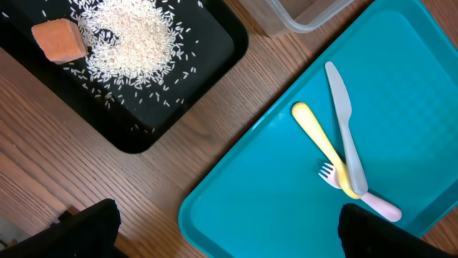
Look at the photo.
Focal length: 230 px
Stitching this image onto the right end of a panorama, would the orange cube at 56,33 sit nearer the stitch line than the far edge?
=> Yes.
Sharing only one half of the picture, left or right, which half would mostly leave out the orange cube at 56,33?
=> Right.
